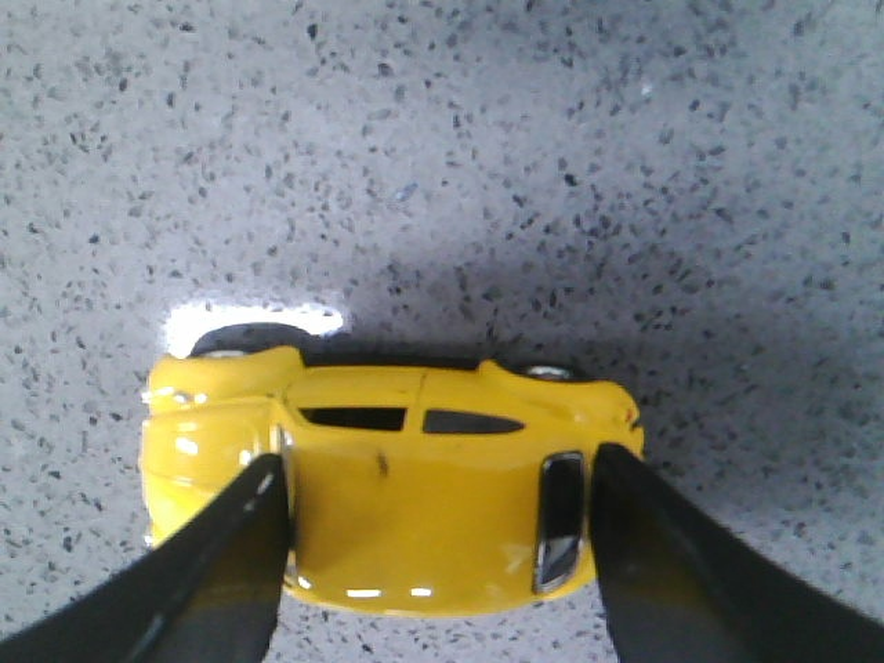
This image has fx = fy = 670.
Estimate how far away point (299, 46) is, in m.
0.14
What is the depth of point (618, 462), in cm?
10.8
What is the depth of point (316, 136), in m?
0.14
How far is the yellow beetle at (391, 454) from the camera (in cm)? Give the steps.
True size ≈ 4.2 cm
Endpoints: (380, 612), (398, 366)
Apparent size = sqrt((398 - 380)^2 + (612 - 366)^2) = 247 px
Distance = focal length * true size / apparent size = 670 * 4.2 / 247 = 11.4 cm
